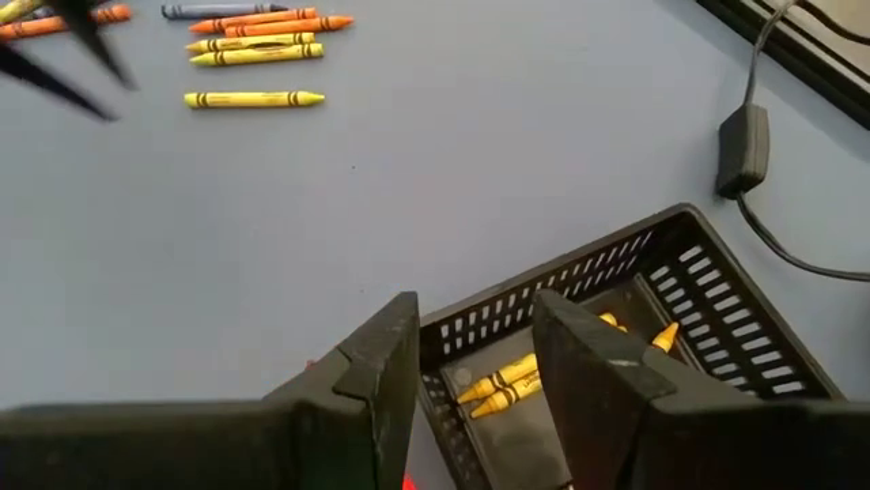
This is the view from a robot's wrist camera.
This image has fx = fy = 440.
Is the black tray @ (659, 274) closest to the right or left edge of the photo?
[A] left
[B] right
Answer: B
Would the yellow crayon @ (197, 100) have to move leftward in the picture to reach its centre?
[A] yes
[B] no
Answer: B
